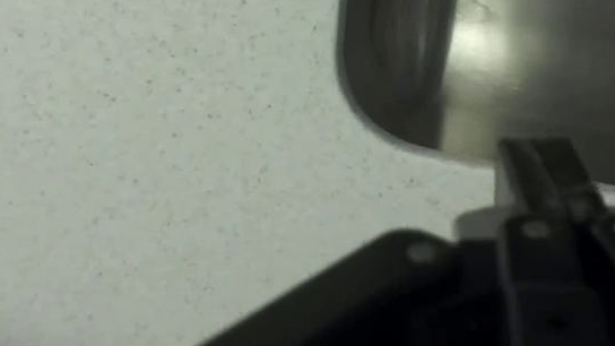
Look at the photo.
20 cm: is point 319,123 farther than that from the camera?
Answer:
yes
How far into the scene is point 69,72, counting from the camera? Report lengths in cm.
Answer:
around 42.8 cm
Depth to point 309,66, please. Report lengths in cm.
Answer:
around 38.0 cm
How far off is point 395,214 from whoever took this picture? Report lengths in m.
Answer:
around 0.397 m
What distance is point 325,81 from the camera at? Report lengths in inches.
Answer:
around 15.0 in
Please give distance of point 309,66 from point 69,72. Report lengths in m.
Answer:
around 0.129 m
